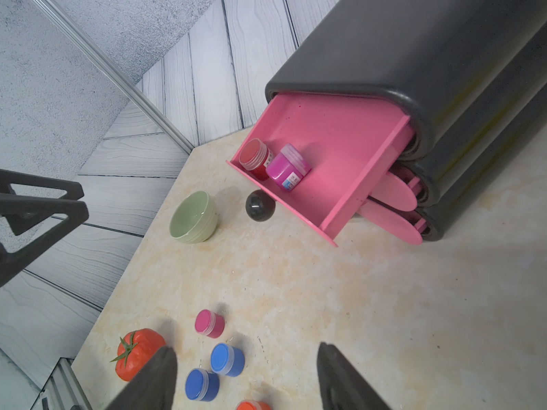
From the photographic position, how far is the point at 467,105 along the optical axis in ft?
0.562

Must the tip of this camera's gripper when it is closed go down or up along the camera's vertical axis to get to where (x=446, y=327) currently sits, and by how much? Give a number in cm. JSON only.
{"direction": "down", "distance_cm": 4.8}

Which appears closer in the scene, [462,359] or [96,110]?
[462,359]

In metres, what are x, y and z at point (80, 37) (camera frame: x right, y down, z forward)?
(-0.524, -0.423, 0.586)

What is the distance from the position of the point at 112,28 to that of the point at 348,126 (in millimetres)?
696

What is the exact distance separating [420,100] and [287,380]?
277 mm

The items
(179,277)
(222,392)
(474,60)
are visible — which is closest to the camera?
(474,60)

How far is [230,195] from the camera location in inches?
20.38

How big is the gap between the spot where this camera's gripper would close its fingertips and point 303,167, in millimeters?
160

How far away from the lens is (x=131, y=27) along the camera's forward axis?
0.554 meters

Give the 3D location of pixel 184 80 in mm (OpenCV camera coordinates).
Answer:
(-247, -317, 623)

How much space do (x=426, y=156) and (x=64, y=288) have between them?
0.806 meters

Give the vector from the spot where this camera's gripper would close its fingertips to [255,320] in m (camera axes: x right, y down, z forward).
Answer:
(-0.016, 0.098, 0.226)

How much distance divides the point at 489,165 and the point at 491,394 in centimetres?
17.5

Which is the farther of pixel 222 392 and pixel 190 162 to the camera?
pixel 190 162

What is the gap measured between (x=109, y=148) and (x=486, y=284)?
0.841 meters

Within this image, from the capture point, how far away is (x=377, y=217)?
277 millimetres

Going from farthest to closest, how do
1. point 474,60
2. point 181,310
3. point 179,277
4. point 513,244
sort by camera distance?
point 179,277 → point 181,310 → point 513,244 → point 474,60

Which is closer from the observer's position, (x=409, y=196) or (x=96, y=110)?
(x=409, y=196)

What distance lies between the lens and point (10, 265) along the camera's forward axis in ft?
0.483

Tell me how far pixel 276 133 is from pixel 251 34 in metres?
0.327

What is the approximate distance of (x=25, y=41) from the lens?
0.522 m

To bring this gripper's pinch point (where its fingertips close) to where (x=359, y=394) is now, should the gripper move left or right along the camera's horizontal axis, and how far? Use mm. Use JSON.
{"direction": "right", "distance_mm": 34}

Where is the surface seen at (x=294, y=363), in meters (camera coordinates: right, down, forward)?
(0.023, 0.172, 0.264)

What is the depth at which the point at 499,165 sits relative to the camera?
0.781ft

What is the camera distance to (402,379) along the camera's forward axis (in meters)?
0.216

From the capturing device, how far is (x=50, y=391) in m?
0.460
